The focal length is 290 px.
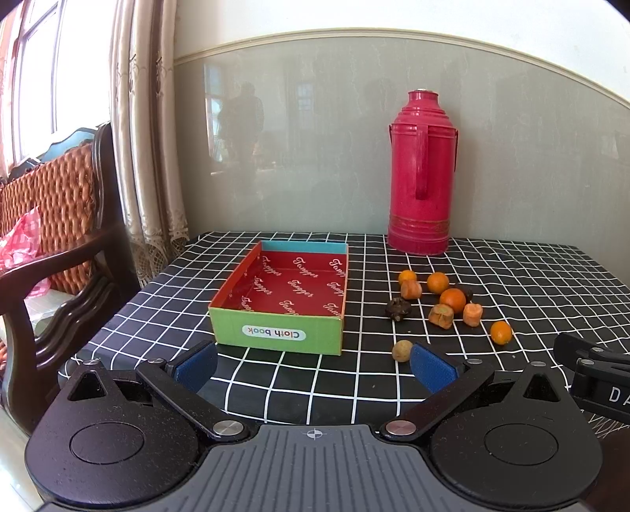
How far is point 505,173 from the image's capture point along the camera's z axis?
2.055 feet

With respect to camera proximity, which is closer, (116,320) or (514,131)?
(116,320)

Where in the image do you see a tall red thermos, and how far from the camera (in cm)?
[420, 173], 51.7 cm

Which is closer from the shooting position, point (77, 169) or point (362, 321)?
point (362, 321)

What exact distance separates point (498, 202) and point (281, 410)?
73.3 centimetres

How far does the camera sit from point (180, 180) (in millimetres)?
723

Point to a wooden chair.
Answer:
(59, 252)

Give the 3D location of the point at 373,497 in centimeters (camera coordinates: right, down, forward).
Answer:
(1.1, 4.0, 4.0)

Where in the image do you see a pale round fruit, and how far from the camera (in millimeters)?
(402, 351), 321 millimeters

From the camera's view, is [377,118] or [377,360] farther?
[377,118]

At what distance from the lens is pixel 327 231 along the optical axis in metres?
0.778

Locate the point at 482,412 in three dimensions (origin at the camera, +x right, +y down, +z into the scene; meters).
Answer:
(0.043, 0.036, 0.060)

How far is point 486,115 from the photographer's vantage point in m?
0.576

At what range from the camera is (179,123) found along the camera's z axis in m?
0.706

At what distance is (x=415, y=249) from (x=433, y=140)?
0.777 ft

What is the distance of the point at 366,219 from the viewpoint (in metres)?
0.745

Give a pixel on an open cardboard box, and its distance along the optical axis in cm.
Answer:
(276, 335), 33.8 cm

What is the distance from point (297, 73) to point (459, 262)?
1.944ft

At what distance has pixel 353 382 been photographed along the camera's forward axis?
30.3 centimetres

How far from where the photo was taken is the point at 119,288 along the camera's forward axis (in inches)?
29.25

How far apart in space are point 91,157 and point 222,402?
82.9 centimetres
